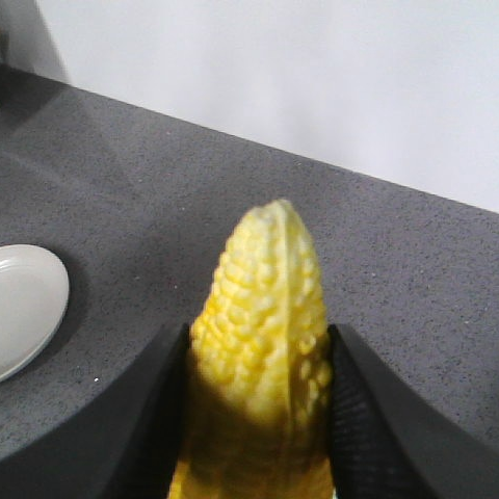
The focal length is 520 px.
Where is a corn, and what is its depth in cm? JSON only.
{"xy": [258, 353], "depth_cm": 10.2}
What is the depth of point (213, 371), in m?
0.105
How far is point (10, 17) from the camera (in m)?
0.905
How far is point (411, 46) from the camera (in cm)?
51.2
